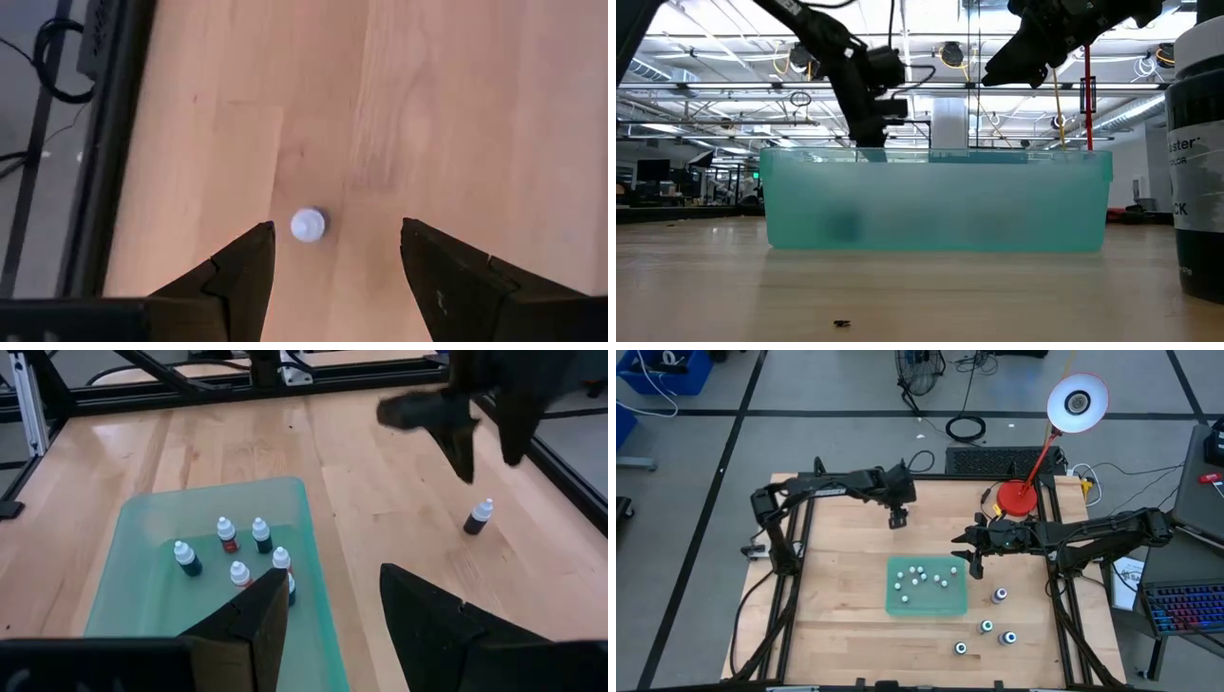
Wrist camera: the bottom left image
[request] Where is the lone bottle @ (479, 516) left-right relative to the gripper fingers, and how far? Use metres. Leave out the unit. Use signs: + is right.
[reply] 0.180
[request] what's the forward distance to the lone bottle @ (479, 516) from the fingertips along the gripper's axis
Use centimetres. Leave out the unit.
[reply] 22.1
